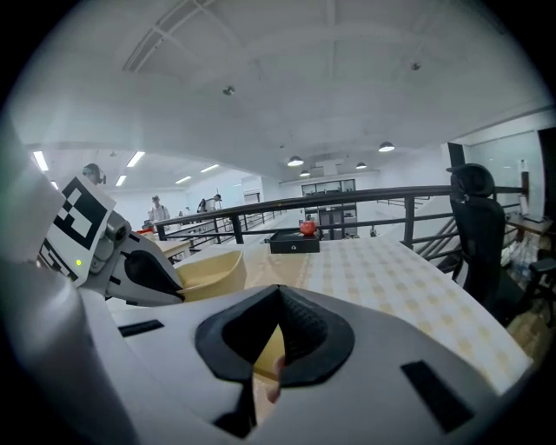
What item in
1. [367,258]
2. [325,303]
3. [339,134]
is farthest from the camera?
[339,134]

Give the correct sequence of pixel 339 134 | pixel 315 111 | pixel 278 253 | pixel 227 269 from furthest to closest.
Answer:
pixel 339 134
pixel 315 111
pixel 278 253
pixel 227 269

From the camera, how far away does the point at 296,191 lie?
7.017 metres

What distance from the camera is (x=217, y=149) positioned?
284.5cm

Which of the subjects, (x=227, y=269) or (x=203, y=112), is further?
(x=203, y=112)

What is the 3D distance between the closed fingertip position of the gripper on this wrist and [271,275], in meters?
0.389

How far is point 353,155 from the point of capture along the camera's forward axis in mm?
5450

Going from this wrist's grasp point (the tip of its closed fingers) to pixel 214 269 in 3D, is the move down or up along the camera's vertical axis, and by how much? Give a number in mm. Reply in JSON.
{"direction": "down", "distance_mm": 58}

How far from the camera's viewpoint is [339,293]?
31.8 centimetres

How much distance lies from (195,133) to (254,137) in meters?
2.209

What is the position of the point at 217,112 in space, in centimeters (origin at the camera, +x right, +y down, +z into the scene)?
(-145.2, -258.3, 241.9)

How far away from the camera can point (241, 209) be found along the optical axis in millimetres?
1073

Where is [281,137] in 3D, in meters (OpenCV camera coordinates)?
(0.114, -3.010, 4.263)

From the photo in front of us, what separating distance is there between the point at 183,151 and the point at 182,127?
48.7 cm

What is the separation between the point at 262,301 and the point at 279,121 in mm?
4558

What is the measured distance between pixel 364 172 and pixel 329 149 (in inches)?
97.93

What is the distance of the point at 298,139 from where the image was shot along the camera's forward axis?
4451mm

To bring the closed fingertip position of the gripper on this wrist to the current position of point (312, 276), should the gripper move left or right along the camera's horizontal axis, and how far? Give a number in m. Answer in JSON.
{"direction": "right", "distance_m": 0.121}

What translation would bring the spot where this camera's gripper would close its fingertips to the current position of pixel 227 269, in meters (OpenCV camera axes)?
(-0.109, 0.057, 0.167)

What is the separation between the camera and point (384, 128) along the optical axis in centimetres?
329.1

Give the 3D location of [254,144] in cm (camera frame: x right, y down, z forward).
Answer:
(-83.5, -259.3, 403.7)

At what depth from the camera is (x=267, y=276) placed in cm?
45.9

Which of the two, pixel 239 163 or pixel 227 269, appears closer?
pixel 227 269

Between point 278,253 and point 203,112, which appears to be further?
point 203,112

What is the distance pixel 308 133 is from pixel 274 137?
1253 millimetres

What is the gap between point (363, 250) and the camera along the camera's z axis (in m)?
0.533

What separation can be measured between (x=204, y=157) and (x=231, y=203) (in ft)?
10.492
